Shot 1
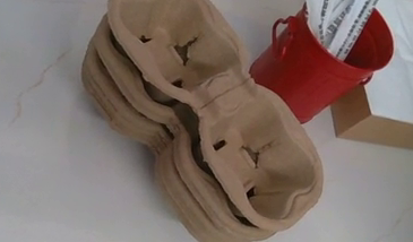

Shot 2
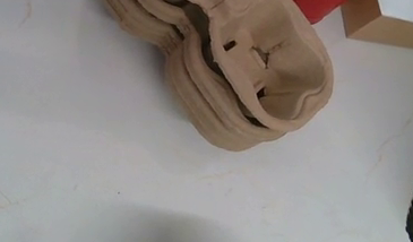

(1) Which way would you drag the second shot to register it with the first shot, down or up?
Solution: down
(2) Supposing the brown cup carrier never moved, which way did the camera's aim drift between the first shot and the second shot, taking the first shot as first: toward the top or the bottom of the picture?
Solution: the bottom
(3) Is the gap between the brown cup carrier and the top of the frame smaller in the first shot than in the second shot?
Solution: no
